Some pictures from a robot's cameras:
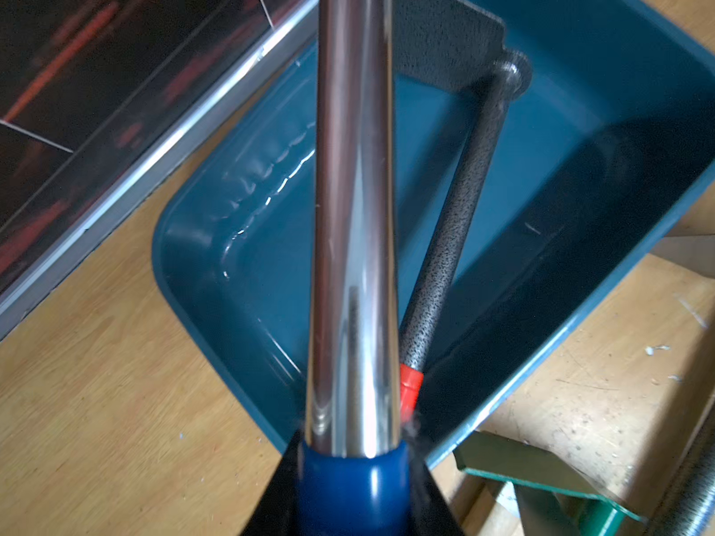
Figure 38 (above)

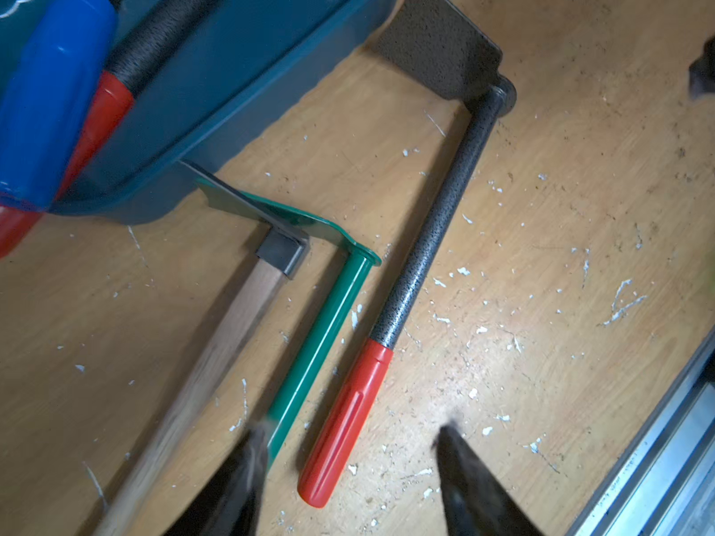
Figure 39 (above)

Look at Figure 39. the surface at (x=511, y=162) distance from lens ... 296 millimeters
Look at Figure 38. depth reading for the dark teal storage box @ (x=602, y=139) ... 258 millimeters
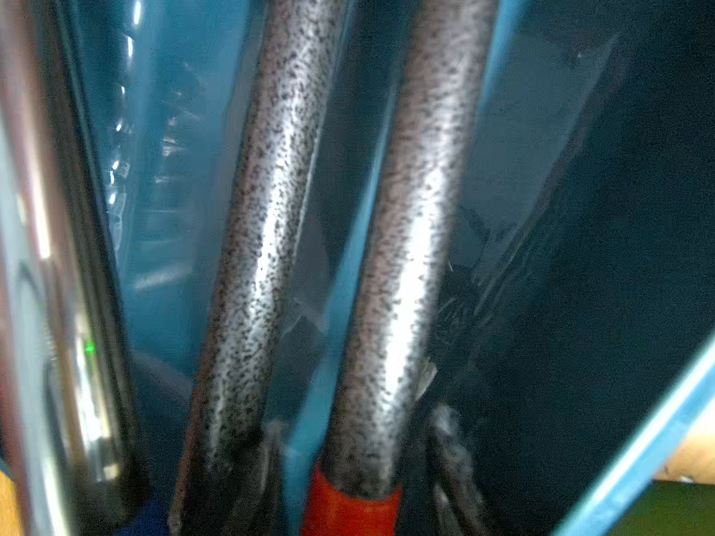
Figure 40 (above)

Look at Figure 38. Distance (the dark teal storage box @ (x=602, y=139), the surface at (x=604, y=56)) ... 62 millimeters
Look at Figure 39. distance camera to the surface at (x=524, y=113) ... 307 millimeters
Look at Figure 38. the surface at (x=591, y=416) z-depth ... 245 millimeters
